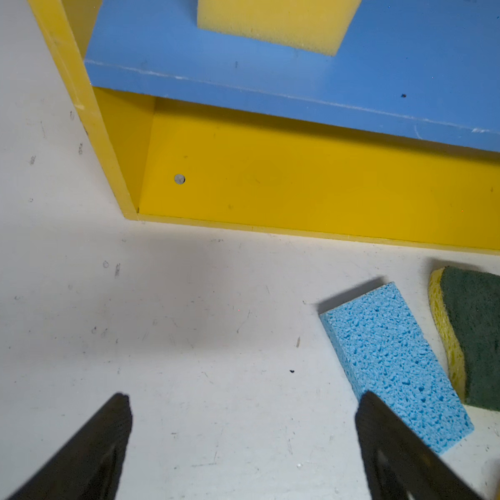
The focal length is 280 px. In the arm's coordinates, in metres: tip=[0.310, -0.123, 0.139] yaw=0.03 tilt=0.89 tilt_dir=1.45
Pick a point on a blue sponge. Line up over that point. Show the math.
Blue sponge: pixel (386, 356)
Spot straight below the gripper: (210, 386)
Error right in the image ≈ 0.141 m
Error up in the image ≈ 0.020 m
Image right, in the arm's axes = (cos(yaw), sin(yaw)) = (cos(0.03), sin(0.03)) = (1.000, 0.030)
Image up, in the arm's axes = (-sin(yaw), cos(yaw)) = (-0.030, 1.000)
Move = error right × image right + error up × image up = 0.141 × (1.000, 0.030) + 0.020 × (-0.030, 1.000) = (0.140, 0.024) m
Target = tip + move = (0.310, -0.123) + (0.140, 0.024) = (0.450, -0.099) m
Length of the move = √(0.140² + 0.024²) = 0.142 m
Lined up to begin with (within 0.02 m)? 0.142 ≥ 0.02, so no
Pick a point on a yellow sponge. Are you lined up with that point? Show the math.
Yellow sponge: pixel (308, 25)
Spot straight below the gripper: (210, 386)
Error right in the image ≈ 0.026 m
Error up in the image ≈ 0.149 m
Image right, in the arm's axes = (cos(yaw), sin(yaw)) = (cos(0.03), sin(0.03)) = (1.000, 0.030)
Image up, in the arm's axes = (-sin(yaw), cos(yaw)) = (-0.030, 1.000)
Move = error right × image right + error up × image up = 0.026 × (1.000, 0.030) + 0.149 × (-0.030, 1.000) = (0.022, 0.150) m
Target = tip + move = (0.310, -0.123) + (0.022, 0.150) = (0.332, 0.027) m
Length of the move = √(0.022² + 0.150²) = 0.152 m
Lined up (within 0.02 m)? 0.152 ≥ 0.02, so no
